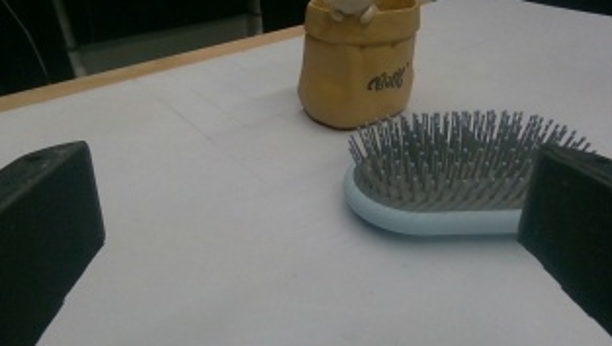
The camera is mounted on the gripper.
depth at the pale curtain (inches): no pale curtain in this image
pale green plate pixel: no pale green plate visible
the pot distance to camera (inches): 10.8
